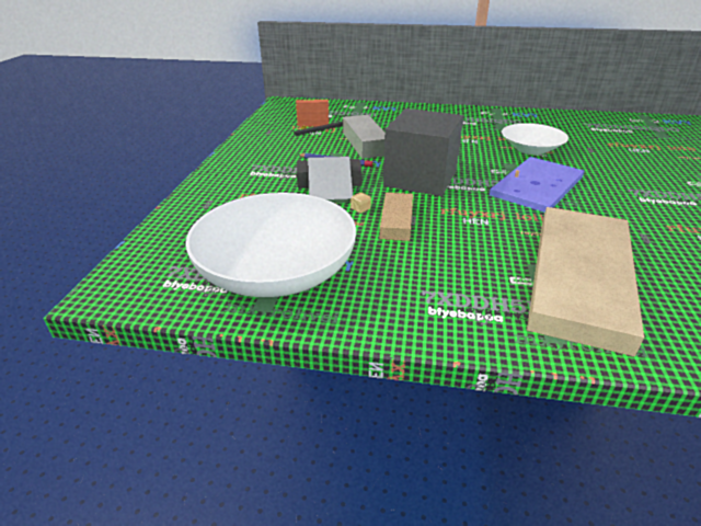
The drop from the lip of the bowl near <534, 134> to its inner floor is 24 millimetres.
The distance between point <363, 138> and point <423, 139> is 168 millimetres.
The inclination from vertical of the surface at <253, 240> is 60°.
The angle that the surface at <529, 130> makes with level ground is 43°.
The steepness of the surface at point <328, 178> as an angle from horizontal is 27°.
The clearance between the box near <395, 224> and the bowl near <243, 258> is 53 millimetres.
